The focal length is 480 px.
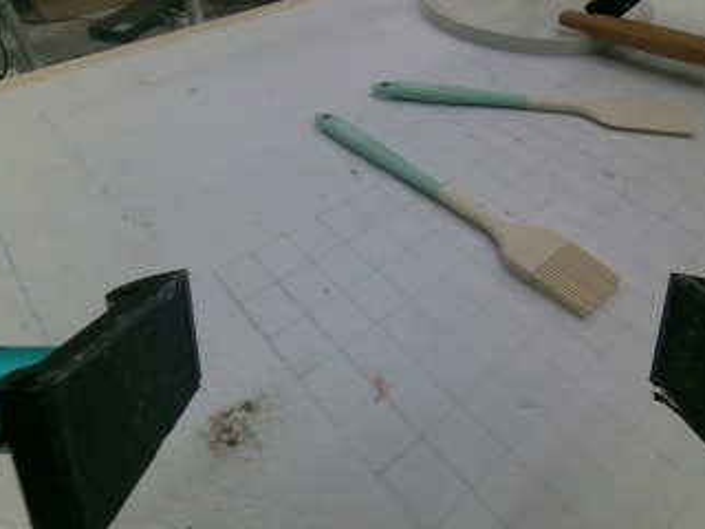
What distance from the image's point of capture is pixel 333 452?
0.166m

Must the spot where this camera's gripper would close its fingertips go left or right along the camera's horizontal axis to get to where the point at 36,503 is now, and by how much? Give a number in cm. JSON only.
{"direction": "left", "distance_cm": 5.2}

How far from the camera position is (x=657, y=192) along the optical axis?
0.832 feet

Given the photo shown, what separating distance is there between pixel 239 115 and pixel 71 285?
15.6 cm

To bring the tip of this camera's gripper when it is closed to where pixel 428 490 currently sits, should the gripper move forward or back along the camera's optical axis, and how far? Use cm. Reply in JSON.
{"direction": "forward", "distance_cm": 4.3}

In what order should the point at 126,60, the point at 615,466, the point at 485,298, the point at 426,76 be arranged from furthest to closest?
1. the point at 126,60
2. the point at 426,76
3. the point at 485,298
4. the point at 615,466

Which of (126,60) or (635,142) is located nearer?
(635,142)

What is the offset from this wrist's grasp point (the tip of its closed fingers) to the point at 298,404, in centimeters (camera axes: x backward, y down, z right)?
(-6.6, 4.5, -3.5)

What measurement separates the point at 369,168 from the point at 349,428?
6.13 inches

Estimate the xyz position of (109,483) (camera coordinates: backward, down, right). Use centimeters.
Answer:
(-6.4, 2.9, -3.2)

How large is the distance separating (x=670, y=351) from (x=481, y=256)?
13.6 cm

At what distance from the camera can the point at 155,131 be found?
1.028 feet

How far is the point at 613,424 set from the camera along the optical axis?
0.549 ft

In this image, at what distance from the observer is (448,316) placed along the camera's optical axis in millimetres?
203

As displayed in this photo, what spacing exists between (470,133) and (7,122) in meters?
0.306

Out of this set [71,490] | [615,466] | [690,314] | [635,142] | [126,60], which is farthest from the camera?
[126,60]

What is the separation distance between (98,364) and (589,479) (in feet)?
0.514

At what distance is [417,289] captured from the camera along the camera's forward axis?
0.214 m

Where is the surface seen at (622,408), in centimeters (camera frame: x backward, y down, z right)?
(-17.1, 5.3, 10.0)

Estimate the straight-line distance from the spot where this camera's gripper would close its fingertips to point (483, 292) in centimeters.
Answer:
10.8

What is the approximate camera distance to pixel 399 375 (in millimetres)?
185

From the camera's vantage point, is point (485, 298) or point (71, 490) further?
point (485, 298)

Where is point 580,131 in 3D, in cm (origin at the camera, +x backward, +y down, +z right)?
(-29.7, -8.5, 14.6)

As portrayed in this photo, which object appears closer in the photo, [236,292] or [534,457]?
[534,457]

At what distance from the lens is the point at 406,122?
1.019 feet

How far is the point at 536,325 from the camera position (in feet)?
0.650

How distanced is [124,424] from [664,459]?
17.2 centimetres
